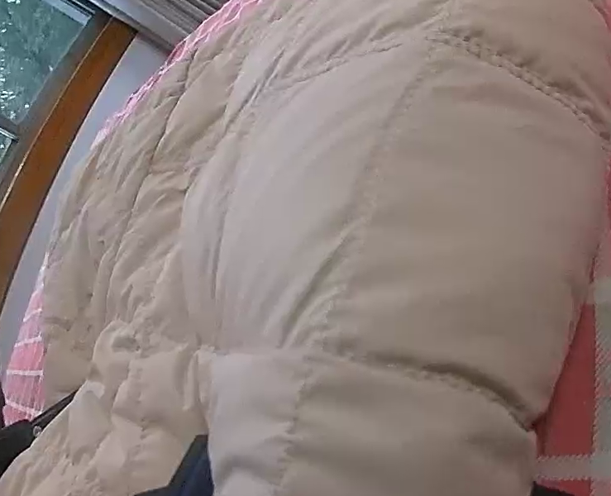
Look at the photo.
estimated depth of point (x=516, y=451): 76 mm
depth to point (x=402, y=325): 82 mm
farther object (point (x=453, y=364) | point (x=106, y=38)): point (x=106, y=38)
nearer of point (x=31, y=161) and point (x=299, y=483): point (x=299, y=483)
